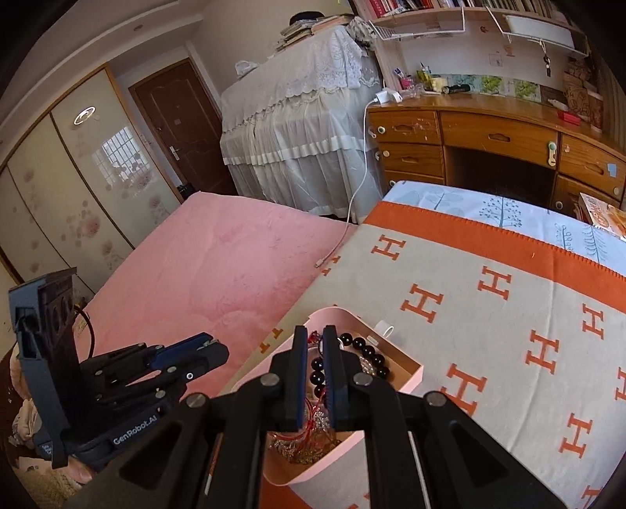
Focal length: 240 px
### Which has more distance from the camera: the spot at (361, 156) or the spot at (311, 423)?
As for the spot at (311, 423) and the spot at (361, 156), the farther away is the spot at (361, 156).

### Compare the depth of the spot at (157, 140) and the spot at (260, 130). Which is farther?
Measured from the camera, the farther of the spot at (157, 140) and the spot at (260, 130) is the spot at (157, 140).

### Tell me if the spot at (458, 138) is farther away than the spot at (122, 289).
no

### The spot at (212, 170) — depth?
Relative to the camera, the spot at (212, 170) sits at a depth of 2.766m.

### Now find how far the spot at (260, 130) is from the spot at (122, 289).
As the crow flies, the spot at (122, 289) to the spot at (260, 130) is 1.321m.

